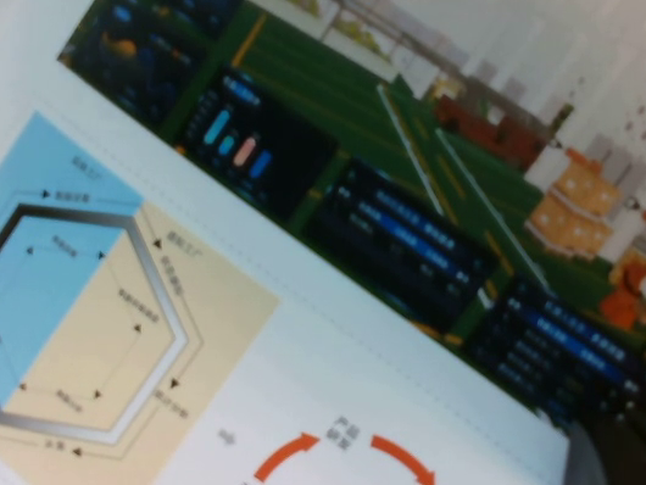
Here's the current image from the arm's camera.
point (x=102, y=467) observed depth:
14.4 centimetres
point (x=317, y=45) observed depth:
14.1 centimetres
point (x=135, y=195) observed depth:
14.6 centimetres
